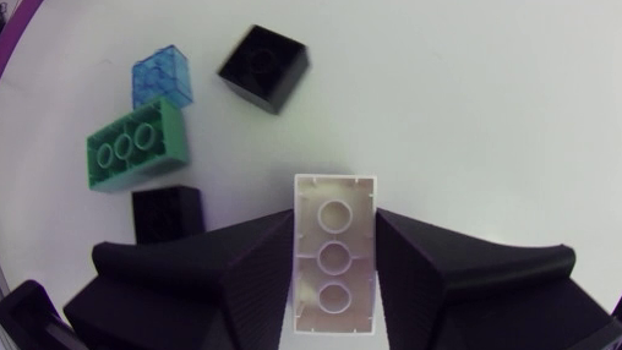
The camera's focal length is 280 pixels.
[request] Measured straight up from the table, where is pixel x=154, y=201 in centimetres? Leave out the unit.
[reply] 2.2
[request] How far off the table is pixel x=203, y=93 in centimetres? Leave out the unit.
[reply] 0.0
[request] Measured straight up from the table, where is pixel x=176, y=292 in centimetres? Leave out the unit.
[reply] 8.6
